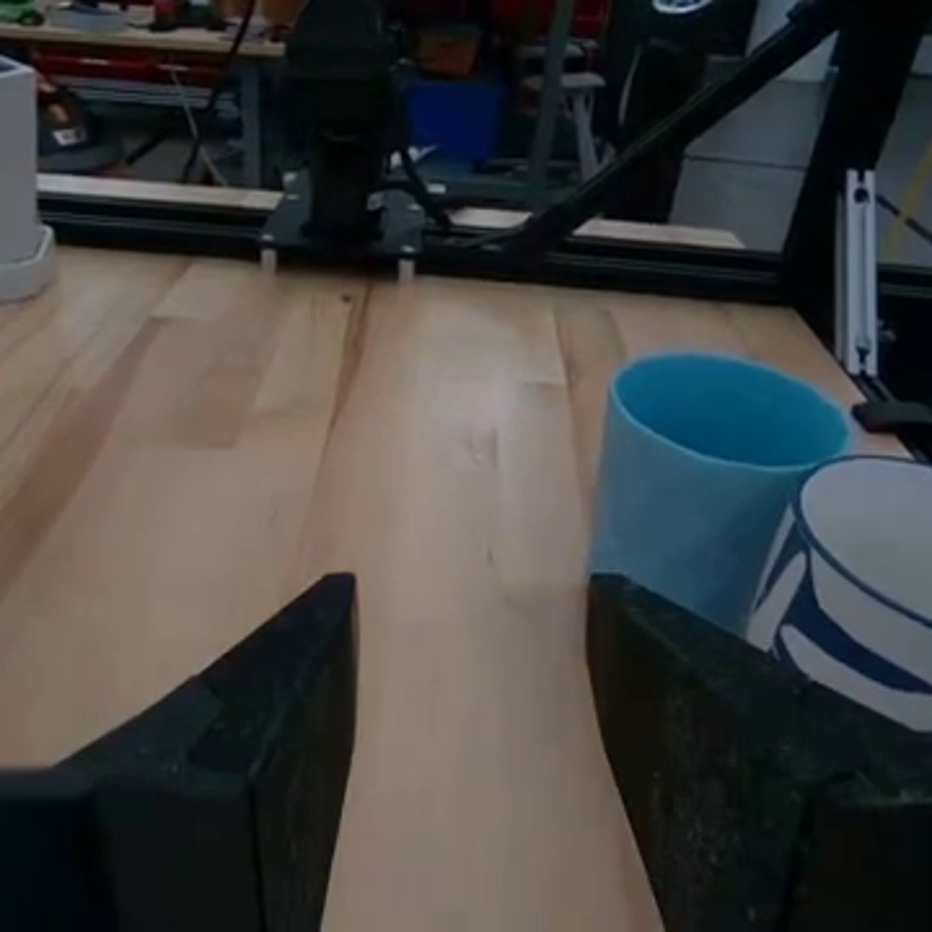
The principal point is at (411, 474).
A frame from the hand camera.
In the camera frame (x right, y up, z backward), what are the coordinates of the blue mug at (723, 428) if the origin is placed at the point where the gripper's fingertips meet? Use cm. (12.1, 3.8, -24.1)
